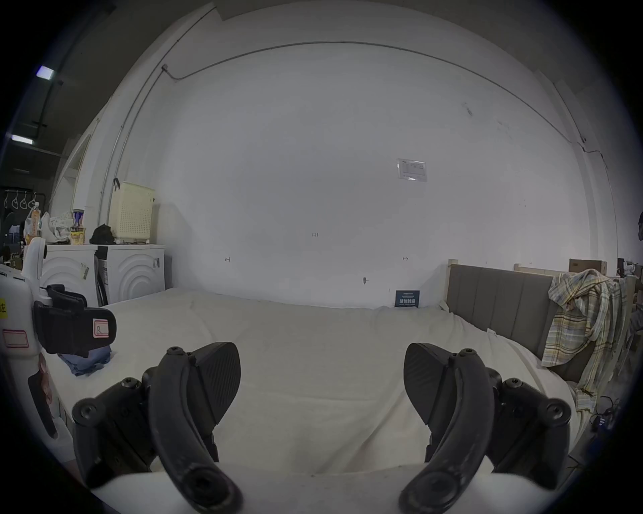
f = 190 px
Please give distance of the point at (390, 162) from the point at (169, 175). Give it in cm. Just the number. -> 199
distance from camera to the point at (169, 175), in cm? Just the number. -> 136
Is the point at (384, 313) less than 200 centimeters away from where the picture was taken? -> yes
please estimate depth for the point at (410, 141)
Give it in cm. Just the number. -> 118
